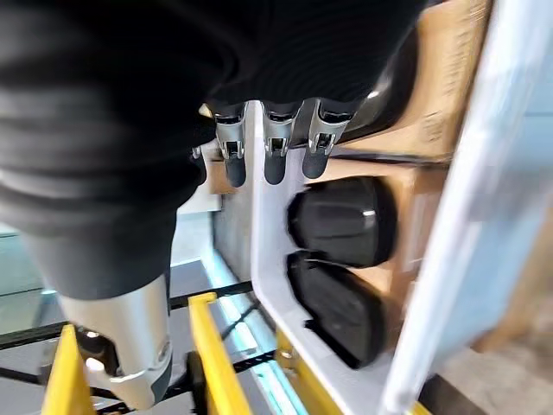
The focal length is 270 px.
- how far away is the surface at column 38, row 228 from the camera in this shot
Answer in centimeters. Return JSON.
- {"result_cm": 5.4}
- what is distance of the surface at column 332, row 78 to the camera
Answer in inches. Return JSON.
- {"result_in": 3.2}
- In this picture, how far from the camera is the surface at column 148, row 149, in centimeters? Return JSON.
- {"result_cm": 5.0}
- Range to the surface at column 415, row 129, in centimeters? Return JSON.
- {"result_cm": 30.5}
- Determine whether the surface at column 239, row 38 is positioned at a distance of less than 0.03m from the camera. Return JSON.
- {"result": false}
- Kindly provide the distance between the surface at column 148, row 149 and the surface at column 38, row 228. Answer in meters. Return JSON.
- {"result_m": 0.028}
